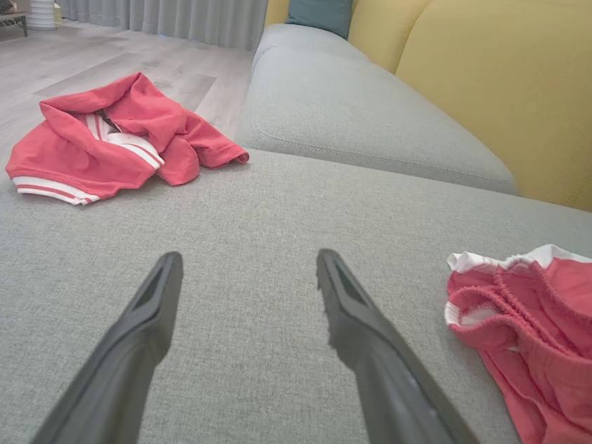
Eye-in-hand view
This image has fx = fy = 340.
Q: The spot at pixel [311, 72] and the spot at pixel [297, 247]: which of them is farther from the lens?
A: the spot at pixel [311, 72]
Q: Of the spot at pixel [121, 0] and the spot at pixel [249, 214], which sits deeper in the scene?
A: the spot at pixel [121, 0]
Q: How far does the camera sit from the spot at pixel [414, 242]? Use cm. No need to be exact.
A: 33 cm
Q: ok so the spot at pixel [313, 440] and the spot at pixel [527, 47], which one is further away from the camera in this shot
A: the spot at pixel [527, 47]
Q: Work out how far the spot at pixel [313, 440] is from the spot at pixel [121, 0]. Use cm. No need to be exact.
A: 403 cm
